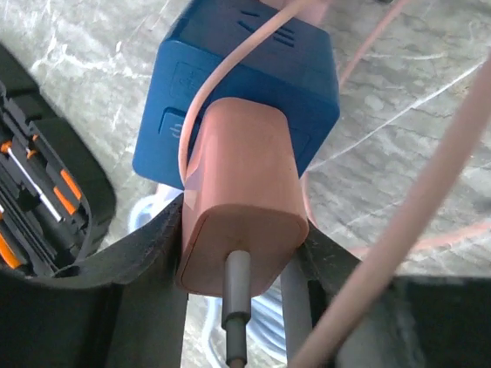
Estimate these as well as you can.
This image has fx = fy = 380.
Judging by the image, which way, down or up, should the blue cube socket at pixel (262,63) go to reach the plug at pixel (240,185)?
Answer:
down
Determine whether a 1 centimetre forward translation of the gripper leaves the fingertips short of the point level with the blue cube socket at pixel (262,63). Yes or no?
Answer:
Yes.
